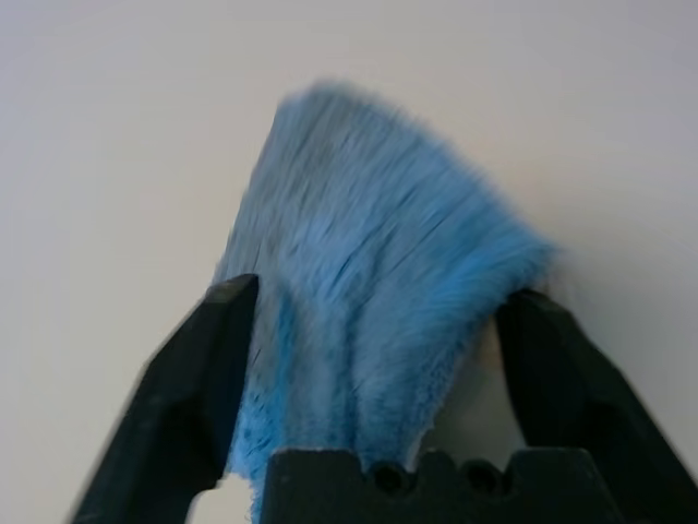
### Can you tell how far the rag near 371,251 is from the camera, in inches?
4.8

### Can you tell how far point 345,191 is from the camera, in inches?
5.1

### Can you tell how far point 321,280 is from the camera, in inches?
4.9

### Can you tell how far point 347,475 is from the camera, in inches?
2.4

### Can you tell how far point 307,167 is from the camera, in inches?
5.4

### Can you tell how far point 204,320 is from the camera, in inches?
3.6

